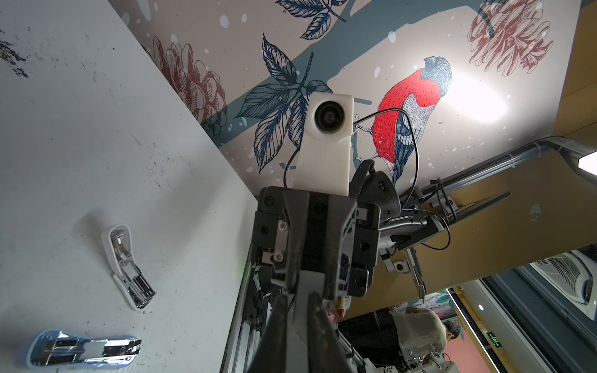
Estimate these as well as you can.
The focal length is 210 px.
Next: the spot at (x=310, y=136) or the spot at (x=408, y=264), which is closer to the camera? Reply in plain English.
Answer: Should be the spot at (x=310, y=136).
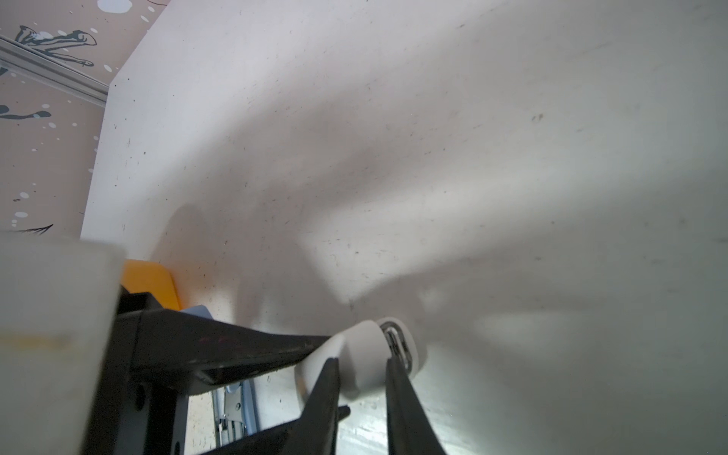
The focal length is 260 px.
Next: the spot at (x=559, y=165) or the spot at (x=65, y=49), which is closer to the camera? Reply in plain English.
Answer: Should be the spot at (x=559, y=165).
